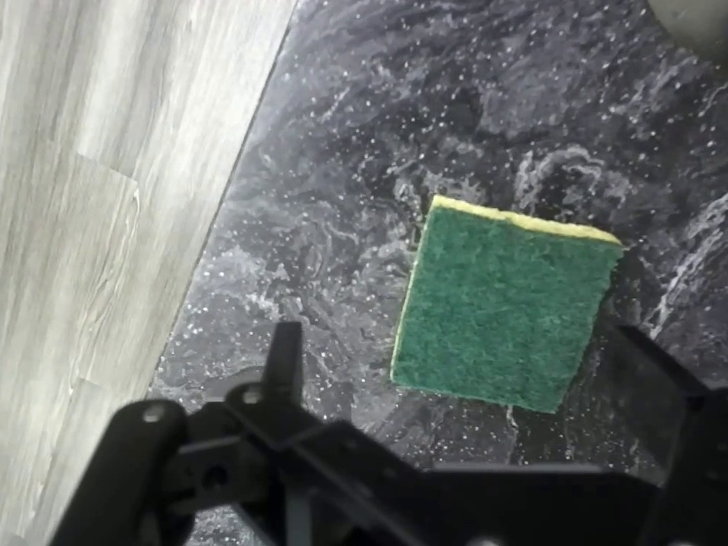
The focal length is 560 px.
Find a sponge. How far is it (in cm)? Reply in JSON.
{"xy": [509, 277], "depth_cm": 20.8}
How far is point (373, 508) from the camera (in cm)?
7.8
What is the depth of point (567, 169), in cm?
20.6
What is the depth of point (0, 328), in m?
1.446
